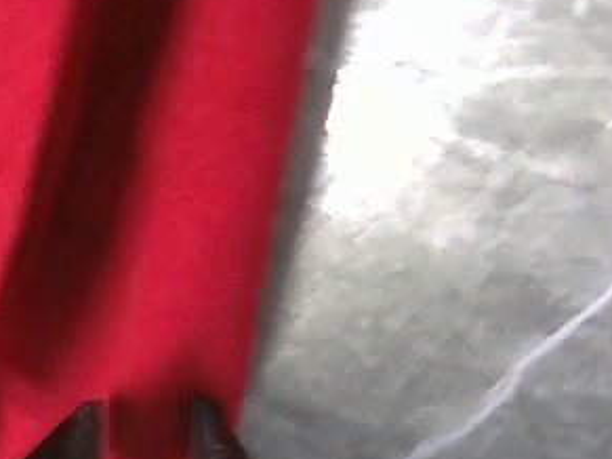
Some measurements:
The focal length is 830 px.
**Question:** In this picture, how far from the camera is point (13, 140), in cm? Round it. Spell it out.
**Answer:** Twelve centimetres

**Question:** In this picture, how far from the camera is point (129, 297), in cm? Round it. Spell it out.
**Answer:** Thirteen centimetres

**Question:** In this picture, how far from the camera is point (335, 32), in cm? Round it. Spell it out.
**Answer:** Eleven centimetres

